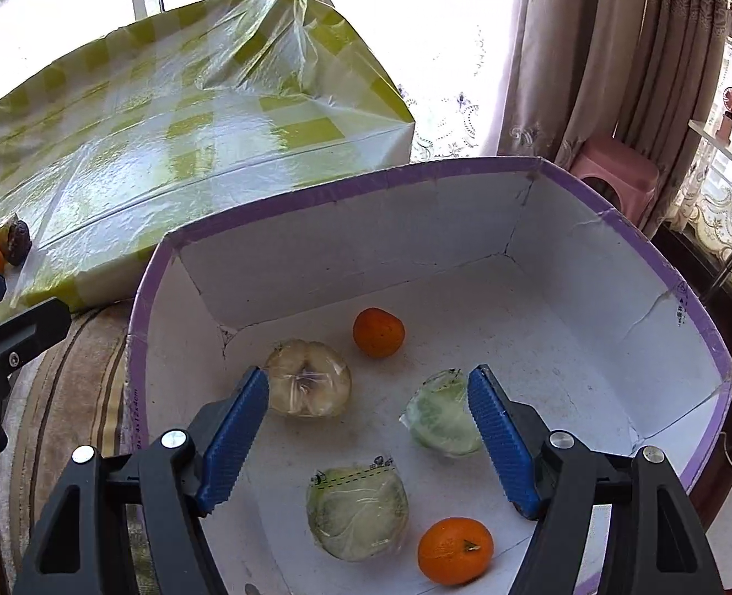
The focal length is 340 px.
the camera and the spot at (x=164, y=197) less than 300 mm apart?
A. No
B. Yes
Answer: B.
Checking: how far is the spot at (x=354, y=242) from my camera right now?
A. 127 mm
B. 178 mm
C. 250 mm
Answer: C.
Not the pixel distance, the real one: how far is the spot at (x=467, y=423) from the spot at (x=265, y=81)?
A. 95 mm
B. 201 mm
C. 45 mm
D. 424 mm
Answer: D.
